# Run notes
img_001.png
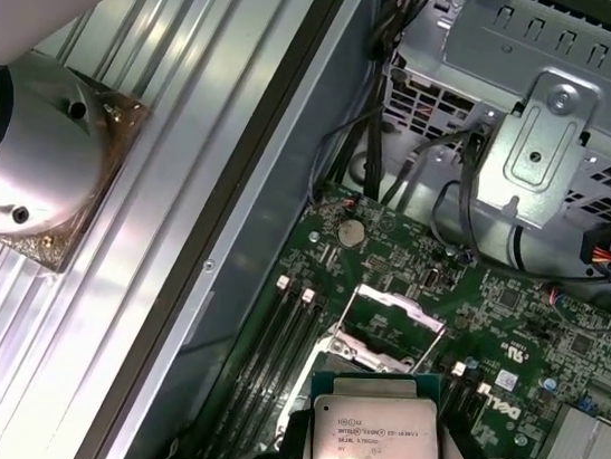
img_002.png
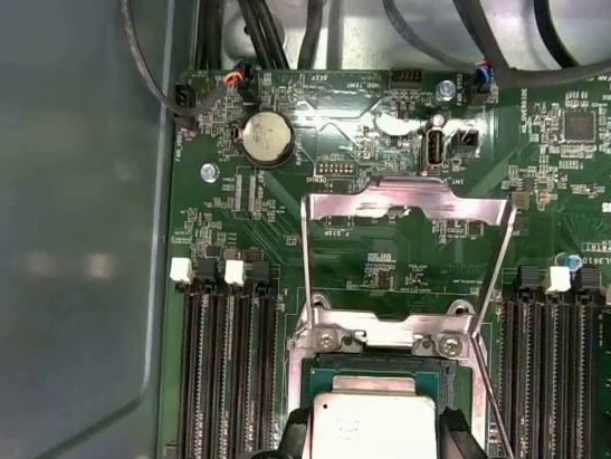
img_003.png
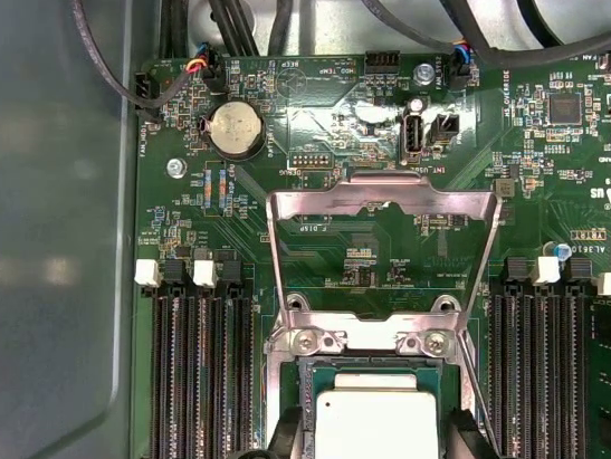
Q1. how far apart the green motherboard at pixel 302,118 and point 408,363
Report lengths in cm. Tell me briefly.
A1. It's about 9.9 centimeters.

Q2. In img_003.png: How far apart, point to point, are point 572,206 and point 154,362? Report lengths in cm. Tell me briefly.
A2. Estimated: 16.5 centimeters.

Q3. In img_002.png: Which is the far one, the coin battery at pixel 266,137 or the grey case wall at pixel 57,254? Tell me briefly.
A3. The coin battery, it's more distant.

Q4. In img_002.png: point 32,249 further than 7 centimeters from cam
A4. Yes.

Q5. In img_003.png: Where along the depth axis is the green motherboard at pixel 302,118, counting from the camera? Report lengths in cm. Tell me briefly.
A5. Close to 17.1 centimeters.

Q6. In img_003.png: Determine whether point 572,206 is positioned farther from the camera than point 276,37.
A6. No.

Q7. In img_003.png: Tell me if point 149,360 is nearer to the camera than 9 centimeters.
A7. No.

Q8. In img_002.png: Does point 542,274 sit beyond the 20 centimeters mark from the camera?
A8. No.

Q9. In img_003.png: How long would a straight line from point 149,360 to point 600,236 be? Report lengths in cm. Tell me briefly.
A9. Around 17.3 centimeters, point to point.

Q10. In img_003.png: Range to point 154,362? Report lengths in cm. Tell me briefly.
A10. The camera is 16.4 centimeters from point 154,362.

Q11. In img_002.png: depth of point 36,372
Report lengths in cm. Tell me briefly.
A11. It's roughly 11.4 centimeters from the lens.

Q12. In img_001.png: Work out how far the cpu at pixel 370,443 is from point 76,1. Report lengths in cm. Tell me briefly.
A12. 26.0 centimeters

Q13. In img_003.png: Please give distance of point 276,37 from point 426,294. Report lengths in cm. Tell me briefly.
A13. 12.2 centimeters or so.

